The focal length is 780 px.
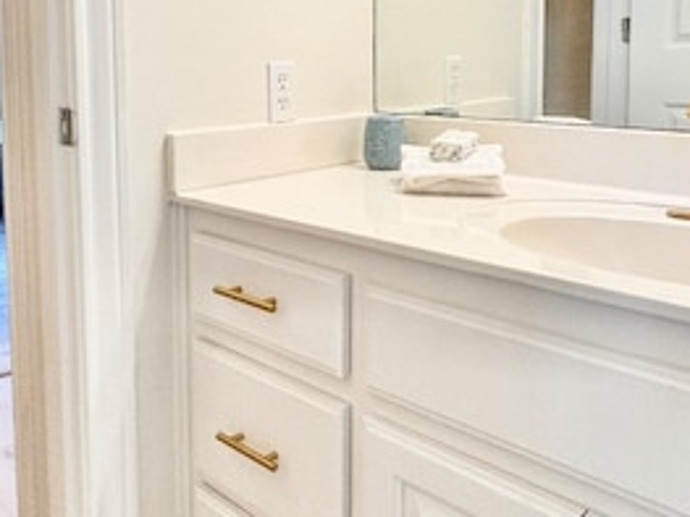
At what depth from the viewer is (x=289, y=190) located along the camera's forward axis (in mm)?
1284

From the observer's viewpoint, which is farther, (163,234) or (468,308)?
(163,234)

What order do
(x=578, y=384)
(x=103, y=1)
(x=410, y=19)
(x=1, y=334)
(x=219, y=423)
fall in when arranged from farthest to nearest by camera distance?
(x=1, y=334)
(x=410, y=19)
(x=219, y=423)
(x=103, y=1)
(x=578, y=384)

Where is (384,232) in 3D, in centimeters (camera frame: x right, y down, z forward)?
(5, -4, 101)

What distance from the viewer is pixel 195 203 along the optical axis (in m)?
1.22

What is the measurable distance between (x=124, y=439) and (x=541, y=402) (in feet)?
2.34

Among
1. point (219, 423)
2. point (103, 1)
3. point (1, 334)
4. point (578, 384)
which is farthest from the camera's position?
point (1, 334)

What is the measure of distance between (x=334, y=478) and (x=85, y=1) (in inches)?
30.1

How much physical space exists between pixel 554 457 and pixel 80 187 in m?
0.74

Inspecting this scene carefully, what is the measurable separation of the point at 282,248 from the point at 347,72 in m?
0.56

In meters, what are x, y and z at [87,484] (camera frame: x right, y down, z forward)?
(-0.42, 0.35, 1.29)

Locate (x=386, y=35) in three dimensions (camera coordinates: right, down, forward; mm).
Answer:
(85, -474, 1603)

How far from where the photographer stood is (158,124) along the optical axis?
3.98ft

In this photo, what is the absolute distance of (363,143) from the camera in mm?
1549

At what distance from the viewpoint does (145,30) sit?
1.15 m

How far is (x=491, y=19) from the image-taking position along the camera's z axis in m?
1.57

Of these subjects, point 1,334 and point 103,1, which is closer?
point 103,1

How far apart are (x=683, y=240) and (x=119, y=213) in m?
0.82

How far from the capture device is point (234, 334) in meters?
1.23

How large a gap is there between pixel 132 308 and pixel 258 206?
0.29m

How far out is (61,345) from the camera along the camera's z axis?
1248 mm

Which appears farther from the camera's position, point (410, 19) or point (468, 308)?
point (410, 19)

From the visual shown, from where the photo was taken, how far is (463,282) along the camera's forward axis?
923 millimetres
